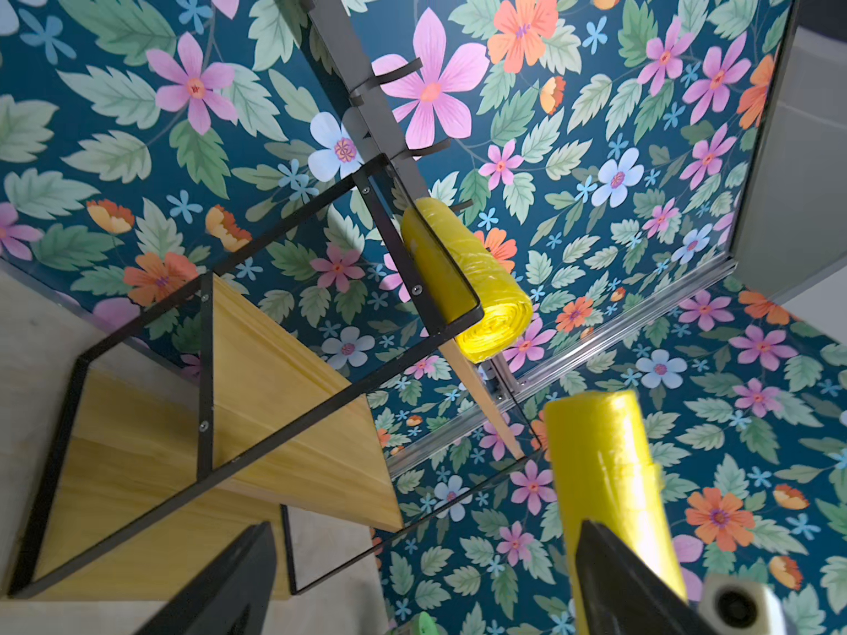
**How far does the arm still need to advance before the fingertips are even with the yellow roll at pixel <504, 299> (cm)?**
Approximately 16.8 cm

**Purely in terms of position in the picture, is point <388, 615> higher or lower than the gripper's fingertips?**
Lower

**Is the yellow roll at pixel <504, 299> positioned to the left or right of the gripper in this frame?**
Right

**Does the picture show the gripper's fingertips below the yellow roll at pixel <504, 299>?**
Yes

